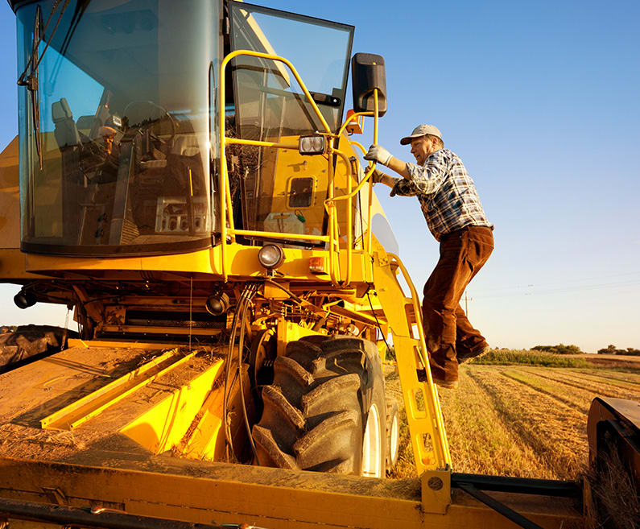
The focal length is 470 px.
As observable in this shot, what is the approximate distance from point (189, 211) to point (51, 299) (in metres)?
1.98

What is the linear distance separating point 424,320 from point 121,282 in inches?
89.5

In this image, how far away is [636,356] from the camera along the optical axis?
3167 centimetres

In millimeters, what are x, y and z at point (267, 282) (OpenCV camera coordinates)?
(-365, 123, 3281)

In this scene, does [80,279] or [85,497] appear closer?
[85,497]

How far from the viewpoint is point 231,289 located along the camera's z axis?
3.61 m

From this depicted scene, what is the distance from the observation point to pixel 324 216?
3822 mm

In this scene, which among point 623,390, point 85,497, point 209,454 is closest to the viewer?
point 85,497

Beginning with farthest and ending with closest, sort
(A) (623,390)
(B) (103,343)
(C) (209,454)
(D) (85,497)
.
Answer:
(A) (623,390), (B) (103,343), (C) (209,454), (D) (85,497)

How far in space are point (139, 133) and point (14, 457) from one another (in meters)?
2.06

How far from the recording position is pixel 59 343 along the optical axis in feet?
13.5

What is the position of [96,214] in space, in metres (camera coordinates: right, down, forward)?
(-1.50, -0.33, 3.16)

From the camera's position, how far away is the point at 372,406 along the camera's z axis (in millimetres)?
3385

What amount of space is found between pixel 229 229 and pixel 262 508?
1.73m

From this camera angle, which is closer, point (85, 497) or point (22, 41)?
point (85, 497)

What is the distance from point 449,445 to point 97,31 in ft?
18.2

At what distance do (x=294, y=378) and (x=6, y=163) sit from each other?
349 centimetres

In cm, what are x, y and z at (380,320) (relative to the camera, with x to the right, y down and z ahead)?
(65, 60, 505)

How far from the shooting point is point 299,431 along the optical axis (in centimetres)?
259

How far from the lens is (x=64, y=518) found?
1.71m

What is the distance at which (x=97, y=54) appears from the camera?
3266 millimetres

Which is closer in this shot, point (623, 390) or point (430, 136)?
point (430, 136)

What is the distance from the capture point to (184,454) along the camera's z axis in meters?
2.91
